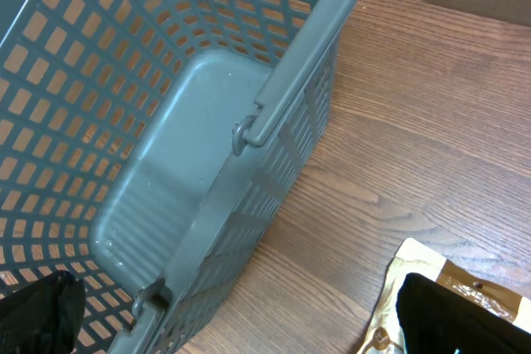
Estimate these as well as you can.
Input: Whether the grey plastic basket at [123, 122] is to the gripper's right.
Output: no
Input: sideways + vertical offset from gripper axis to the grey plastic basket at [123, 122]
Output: 15.0 cm left, 5.3 cm down
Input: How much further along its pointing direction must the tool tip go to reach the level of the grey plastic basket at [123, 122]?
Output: 35.6 cm
